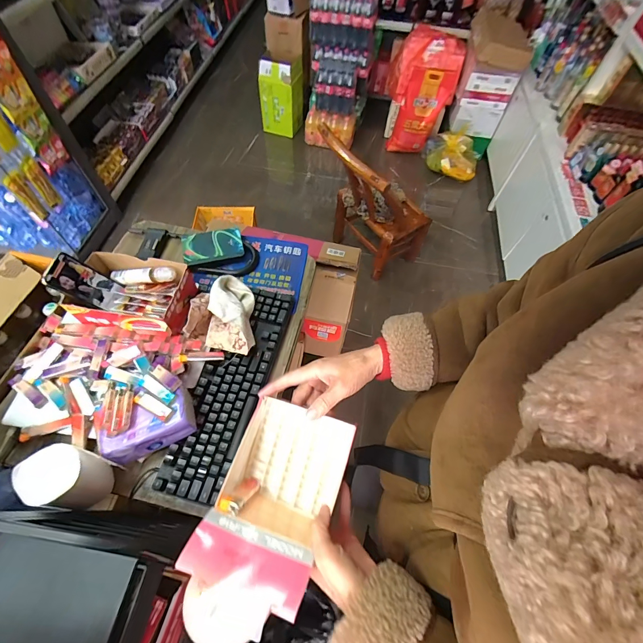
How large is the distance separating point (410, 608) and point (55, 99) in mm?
1929

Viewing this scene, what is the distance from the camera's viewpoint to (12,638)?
0.314m

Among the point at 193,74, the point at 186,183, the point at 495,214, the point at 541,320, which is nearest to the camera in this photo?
the point at 541,320

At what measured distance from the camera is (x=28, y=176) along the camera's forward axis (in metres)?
1.196

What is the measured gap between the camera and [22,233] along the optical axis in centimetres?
140.6

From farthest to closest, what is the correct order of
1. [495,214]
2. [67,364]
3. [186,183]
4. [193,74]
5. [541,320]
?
[193,74] > [186,183] > [495,214] > [67,364] > [541,320]

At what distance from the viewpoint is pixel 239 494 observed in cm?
38.8

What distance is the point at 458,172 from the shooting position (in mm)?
1907

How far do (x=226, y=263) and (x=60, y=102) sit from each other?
1.275 m

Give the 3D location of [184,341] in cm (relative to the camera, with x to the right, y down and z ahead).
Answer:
(-26.6, 3.9, 63.3)

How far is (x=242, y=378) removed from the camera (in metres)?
0.627

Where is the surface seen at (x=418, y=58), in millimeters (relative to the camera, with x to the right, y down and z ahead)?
(513, -1384, 1721)

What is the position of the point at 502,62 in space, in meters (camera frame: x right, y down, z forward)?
(0.870, -1.247, 1.571)

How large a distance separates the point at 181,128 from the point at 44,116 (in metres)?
0.751

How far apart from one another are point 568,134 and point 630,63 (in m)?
0.239

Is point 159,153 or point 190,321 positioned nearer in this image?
point 190,321

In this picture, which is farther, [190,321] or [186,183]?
[186,183]

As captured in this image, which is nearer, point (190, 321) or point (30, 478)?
point (30, 478)

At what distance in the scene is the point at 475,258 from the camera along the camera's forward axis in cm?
166.8

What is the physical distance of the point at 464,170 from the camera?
6.246 ft

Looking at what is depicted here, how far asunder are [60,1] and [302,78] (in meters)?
1.161

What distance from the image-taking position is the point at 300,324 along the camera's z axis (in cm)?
72.8

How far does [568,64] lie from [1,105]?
213.0 cm
